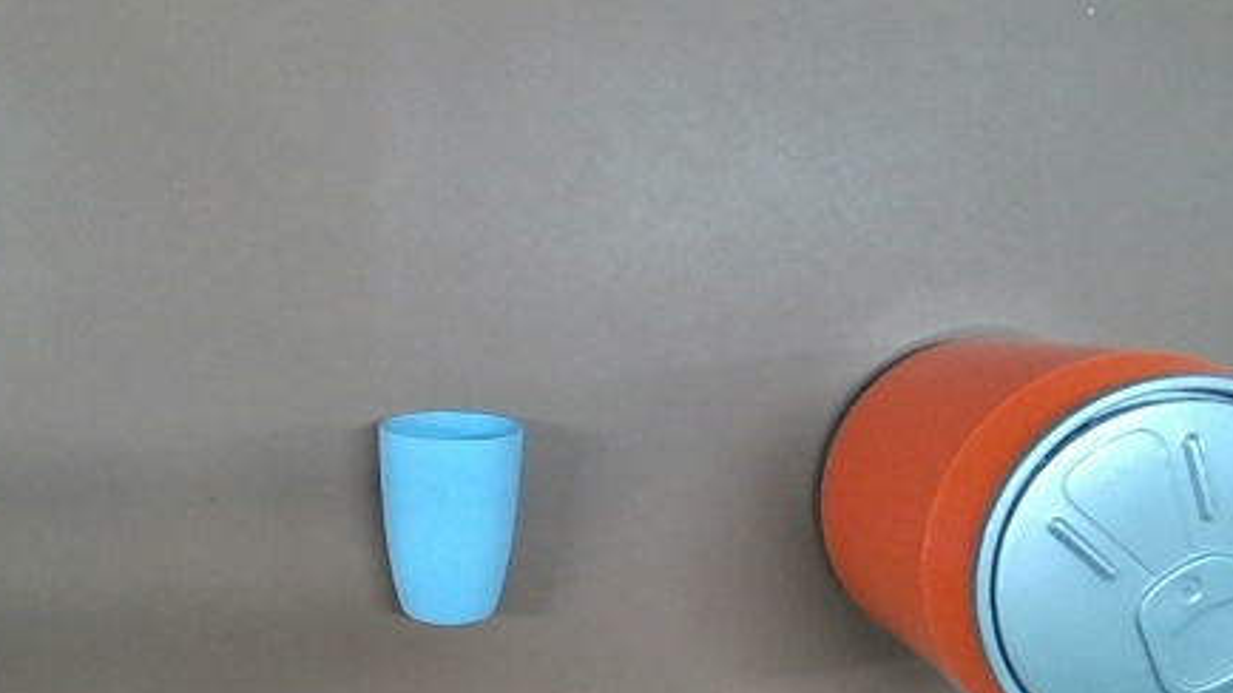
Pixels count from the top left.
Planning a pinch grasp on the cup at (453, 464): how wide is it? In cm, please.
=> 7.0 cm
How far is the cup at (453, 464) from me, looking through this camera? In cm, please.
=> 56.6 cm
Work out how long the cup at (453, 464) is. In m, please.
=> 0.118 m
